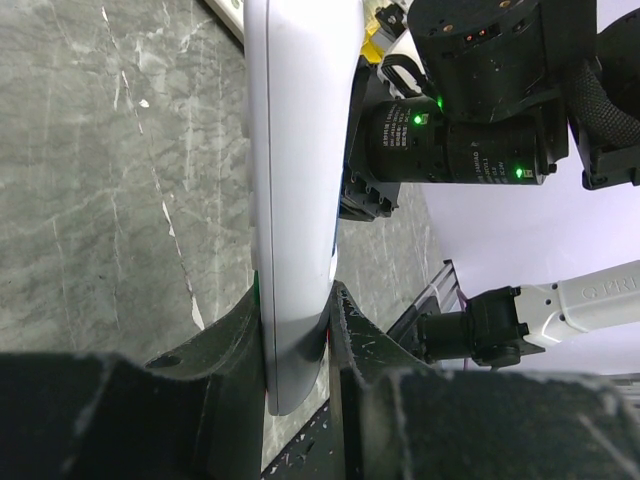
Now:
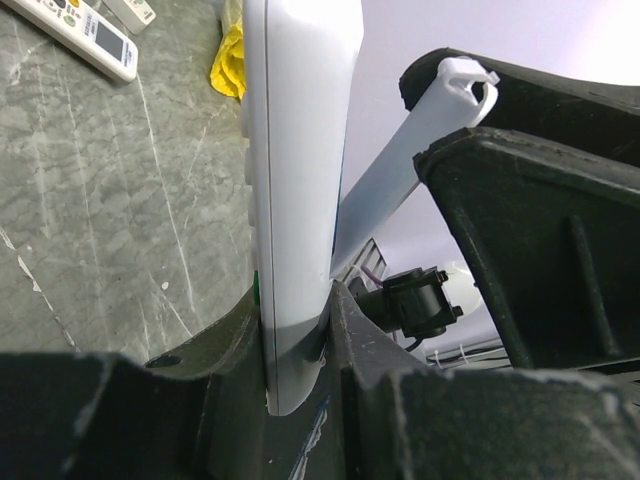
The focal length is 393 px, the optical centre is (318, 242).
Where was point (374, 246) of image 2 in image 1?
[452, 268]
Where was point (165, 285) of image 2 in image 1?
hidden
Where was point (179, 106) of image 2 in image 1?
hidden
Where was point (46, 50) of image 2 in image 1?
[210, 27]
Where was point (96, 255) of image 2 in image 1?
[220, 215]
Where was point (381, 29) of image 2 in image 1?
hidden
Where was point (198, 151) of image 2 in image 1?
hidden
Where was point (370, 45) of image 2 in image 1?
hidden
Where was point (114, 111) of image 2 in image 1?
hidden
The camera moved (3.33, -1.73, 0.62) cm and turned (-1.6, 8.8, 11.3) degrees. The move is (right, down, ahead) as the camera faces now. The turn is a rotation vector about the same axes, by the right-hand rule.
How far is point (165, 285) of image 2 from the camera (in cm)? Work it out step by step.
Match in image 1: hidden, so can't triangulate
Depth by eye ≈ 30.4 cm
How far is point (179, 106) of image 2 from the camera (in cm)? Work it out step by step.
Match in image 1: hidden, so can't triangulate
Depth by eye ≈ 41.4 cm
